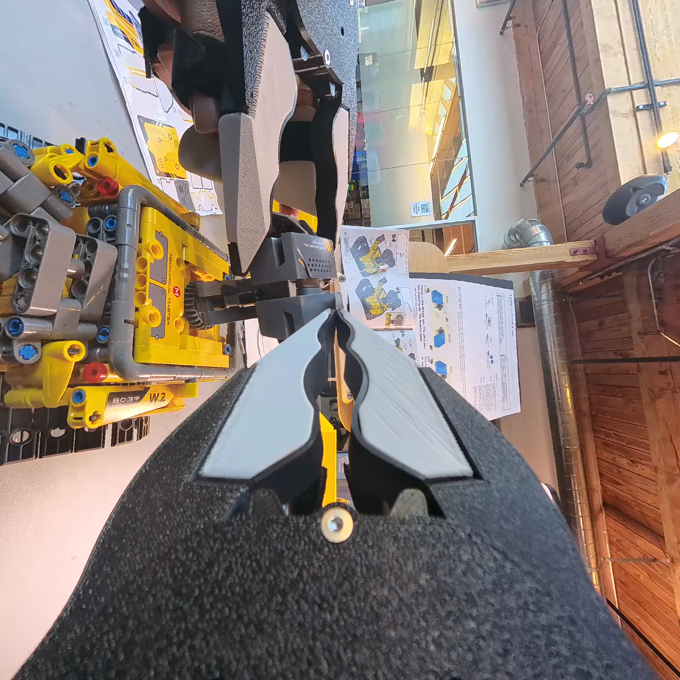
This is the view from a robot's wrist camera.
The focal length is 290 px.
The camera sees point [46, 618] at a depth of 0.17 meters.
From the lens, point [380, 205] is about 4.30 meters away.
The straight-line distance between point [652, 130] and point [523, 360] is 2.51 meters.
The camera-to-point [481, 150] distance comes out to 4.08 meters.
